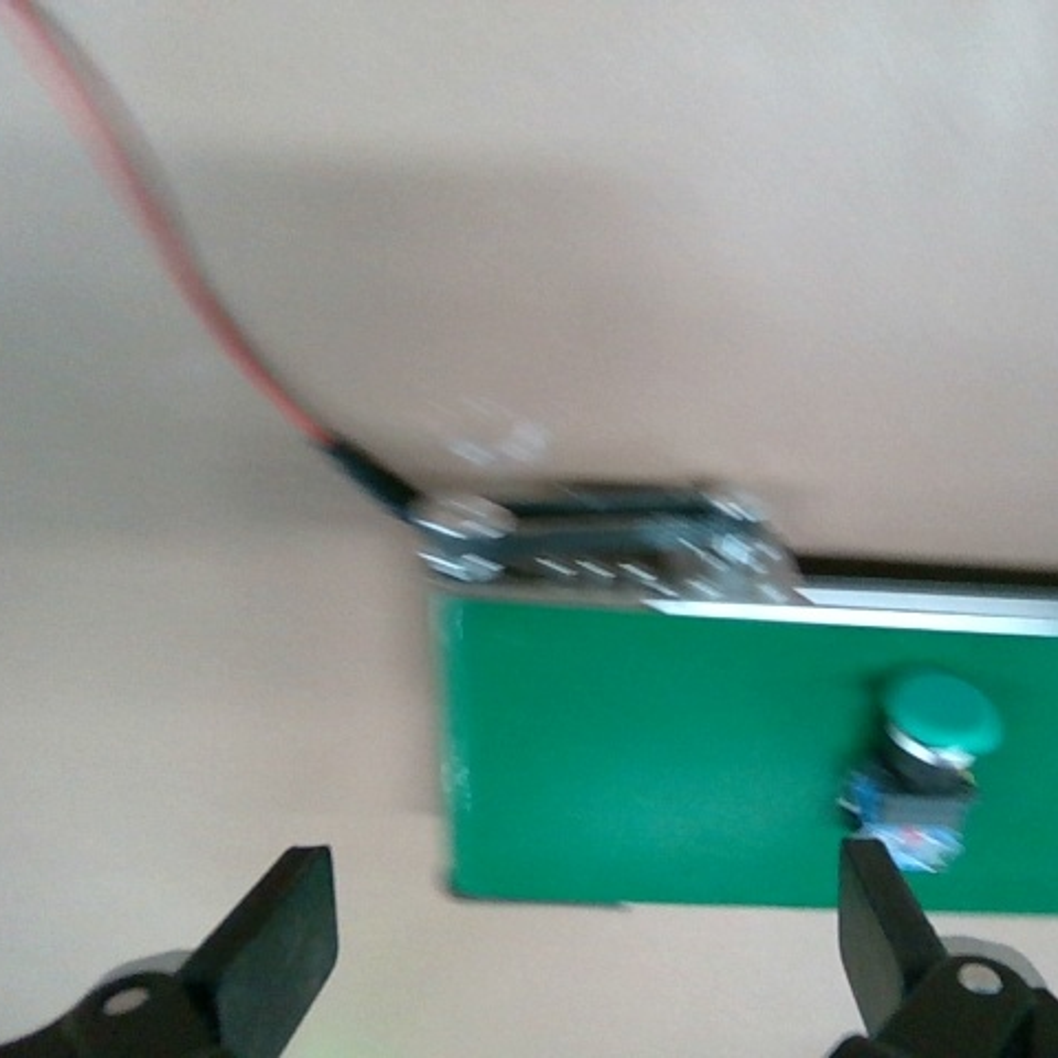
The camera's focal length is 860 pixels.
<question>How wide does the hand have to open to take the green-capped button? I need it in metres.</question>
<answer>about 0.03 m</answer>
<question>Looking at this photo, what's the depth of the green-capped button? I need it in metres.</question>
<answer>about 0.32 m</answer>
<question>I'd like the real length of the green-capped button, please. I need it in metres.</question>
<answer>about 0.05 m</answer>
